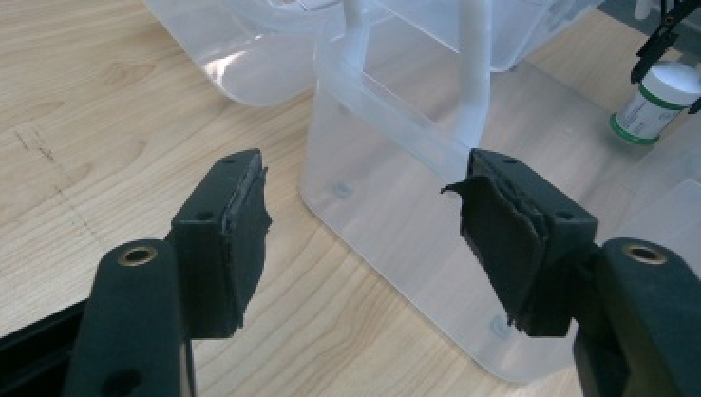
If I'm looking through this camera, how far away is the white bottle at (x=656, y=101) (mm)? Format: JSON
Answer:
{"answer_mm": 317}
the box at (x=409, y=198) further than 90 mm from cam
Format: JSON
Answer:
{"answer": true}
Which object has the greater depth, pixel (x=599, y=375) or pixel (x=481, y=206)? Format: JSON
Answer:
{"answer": "pixel (x=481, y=206)"}
